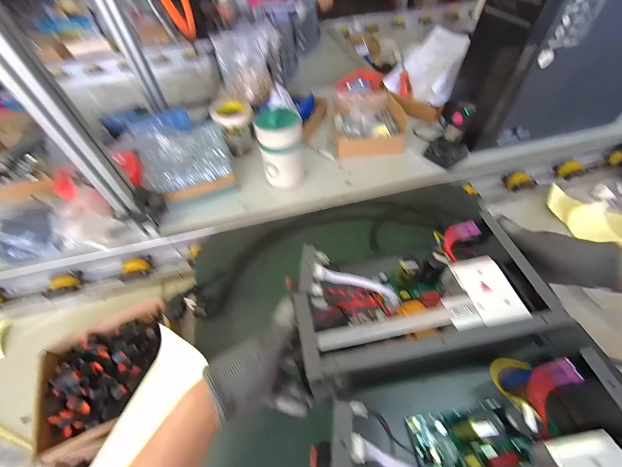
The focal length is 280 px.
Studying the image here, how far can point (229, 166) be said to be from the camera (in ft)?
2.07

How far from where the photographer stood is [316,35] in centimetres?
117.7

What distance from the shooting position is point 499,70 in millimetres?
578

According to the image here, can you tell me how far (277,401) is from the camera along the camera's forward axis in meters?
0.31

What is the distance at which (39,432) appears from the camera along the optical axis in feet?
1.35

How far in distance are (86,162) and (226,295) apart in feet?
1.00

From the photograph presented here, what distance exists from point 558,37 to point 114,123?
3.395ft

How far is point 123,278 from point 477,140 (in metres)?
0.88

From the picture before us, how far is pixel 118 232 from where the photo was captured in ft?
1.97

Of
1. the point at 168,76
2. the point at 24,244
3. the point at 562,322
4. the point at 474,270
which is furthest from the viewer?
the point at 168,76

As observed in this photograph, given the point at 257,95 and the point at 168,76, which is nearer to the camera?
the point at 257,95

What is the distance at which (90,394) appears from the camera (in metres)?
0.46

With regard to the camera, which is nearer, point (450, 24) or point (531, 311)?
point (531, 311)

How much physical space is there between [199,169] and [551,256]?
2.072ft

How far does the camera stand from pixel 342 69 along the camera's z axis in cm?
106.8

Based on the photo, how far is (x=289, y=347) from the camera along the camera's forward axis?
295 mm

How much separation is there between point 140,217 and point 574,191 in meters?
1.03

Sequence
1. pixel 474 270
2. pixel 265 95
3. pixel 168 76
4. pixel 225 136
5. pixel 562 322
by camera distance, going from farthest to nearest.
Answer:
pixel 168 76 > pixel 265 95 > pixel 225 136 > pixel 474 270 > pixel 562 322

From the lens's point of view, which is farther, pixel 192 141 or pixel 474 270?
pixel 192 141

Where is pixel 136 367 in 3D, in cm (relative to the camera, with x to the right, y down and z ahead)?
(-29.7, 22.8, 47.3)

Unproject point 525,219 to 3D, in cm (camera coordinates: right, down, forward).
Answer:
(53.1, -3.4, 68.7)

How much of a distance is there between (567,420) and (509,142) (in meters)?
0.64

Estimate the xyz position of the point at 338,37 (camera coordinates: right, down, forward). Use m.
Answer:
(0.127, -0.916, 1.301)
